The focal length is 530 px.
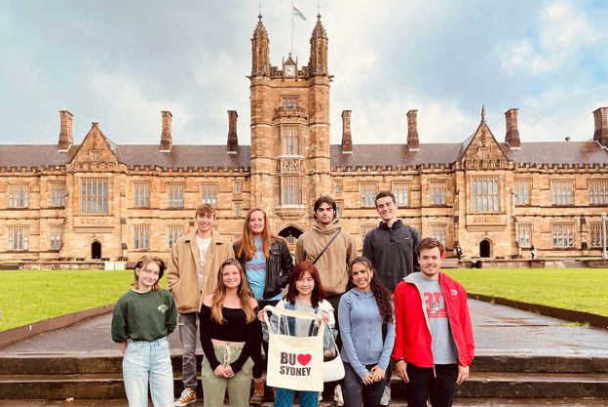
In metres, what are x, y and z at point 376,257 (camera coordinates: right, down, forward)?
(0.90, 0.66, 6.59)

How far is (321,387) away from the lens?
5192mm

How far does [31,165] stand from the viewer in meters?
47.1

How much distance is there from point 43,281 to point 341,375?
776 inches

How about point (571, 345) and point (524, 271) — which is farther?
point (524, 271)

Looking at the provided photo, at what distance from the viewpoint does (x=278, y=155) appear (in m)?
44.0

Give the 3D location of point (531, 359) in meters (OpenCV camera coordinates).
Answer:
(3.12, 2.14, 7.29)

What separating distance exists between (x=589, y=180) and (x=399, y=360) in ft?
155

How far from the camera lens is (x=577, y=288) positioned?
17.2 m

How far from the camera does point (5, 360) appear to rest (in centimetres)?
741

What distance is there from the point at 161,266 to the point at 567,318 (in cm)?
967

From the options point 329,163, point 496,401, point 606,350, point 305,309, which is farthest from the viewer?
point 329,163

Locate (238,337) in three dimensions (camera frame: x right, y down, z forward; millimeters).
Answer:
(-701, 1422, 5664)

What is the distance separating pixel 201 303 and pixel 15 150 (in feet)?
164

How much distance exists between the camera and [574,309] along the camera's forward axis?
12.0 metres

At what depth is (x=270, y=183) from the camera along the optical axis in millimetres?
43529

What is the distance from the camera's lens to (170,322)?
5944 mm

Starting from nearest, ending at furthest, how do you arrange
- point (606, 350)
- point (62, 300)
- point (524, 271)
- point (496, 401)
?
point (496, 401), point (606, 350), point (62, 300), point (524, 271)

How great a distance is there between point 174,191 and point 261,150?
8934mm

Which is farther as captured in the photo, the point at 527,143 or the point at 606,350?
the point at 527,143

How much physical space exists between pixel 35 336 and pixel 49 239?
128ft

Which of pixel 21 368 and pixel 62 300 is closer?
pixel 21 368

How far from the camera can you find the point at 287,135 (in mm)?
44008
